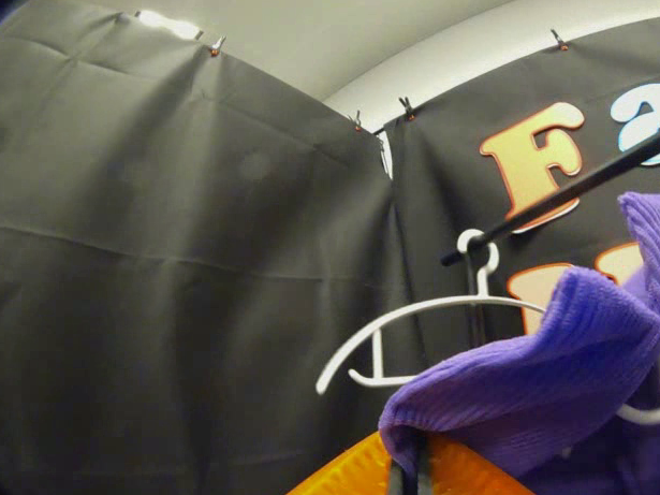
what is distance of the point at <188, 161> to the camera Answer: 62.9 centimetres.
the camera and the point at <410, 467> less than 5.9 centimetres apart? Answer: No.
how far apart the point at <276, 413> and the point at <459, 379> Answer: 52.6 centimetres.
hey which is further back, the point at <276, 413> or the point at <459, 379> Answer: The point at <276, 413>.
